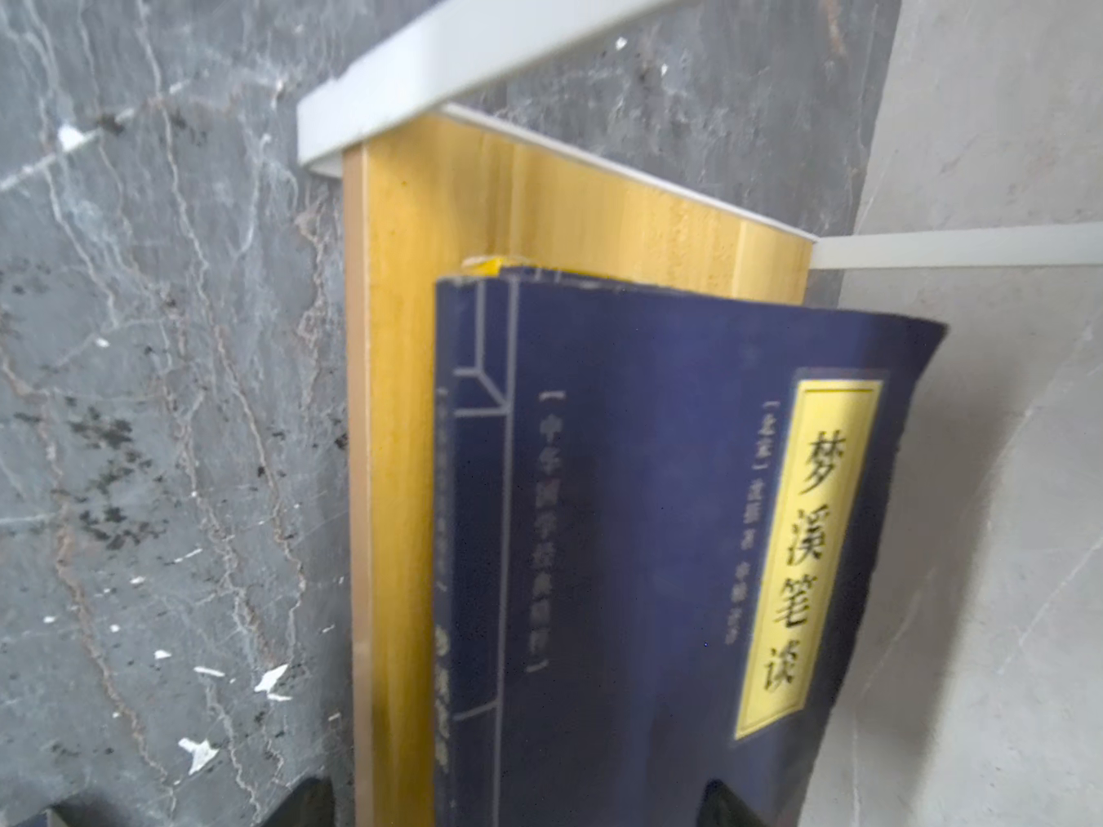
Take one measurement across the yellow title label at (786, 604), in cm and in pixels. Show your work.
True span ≈ 9.2 cm
Endpoints: (756, 731), (841, 379)
Apparent span = sqrt((841 - 756)^2 + (731 - 379)^2) = 362 px
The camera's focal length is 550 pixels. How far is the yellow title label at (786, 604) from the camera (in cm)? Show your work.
Distance from the camera = focal length * true span / apparent span = 550 * 9.2 / 362 = 14.0 cm
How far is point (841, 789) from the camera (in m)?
0.378
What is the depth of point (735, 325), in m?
0.107
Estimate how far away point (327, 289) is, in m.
0.144
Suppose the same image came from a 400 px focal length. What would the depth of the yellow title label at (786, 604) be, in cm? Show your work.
Distance from the camera = focal length * true span / apparent span = 400 * 9.2 / 362 = 10.2 cm
